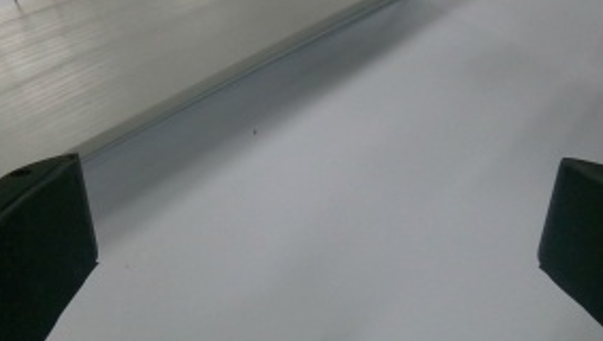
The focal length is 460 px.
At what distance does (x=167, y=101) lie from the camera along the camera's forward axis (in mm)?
263

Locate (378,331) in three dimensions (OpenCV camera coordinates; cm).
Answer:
(3.3, 7.0, 19.9)

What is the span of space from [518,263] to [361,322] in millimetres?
89

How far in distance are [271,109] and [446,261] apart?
13.5 centimetres

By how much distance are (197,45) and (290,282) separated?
172mm

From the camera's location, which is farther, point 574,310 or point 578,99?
point 578,99

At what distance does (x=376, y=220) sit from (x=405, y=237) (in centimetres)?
1.7

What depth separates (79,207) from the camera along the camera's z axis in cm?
8.4

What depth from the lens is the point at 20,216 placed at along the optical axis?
0.225ft

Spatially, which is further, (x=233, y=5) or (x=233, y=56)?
(x=233, y=5)

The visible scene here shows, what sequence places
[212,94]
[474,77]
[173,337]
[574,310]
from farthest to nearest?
[474,77] → [212,94] → [574,310] → [173,337]

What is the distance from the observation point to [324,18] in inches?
13.20

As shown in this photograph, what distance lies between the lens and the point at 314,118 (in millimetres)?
286

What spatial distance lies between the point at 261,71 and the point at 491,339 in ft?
0.69

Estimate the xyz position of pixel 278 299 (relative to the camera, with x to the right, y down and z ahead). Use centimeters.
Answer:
(-1.1, 5.7, 20.4)

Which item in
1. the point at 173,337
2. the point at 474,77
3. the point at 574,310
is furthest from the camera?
the point at 474,77

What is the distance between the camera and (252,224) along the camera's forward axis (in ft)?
0.75

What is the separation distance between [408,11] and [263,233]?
9.64 inches

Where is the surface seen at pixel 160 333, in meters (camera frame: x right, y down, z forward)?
(-0.059, 0.068, 0.189)

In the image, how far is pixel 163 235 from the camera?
8.70 inches

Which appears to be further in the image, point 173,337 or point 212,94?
point 212,94

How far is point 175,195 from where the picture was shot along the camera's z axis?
0.778ft

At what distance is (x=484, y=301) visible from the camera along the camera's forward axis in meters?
0.21
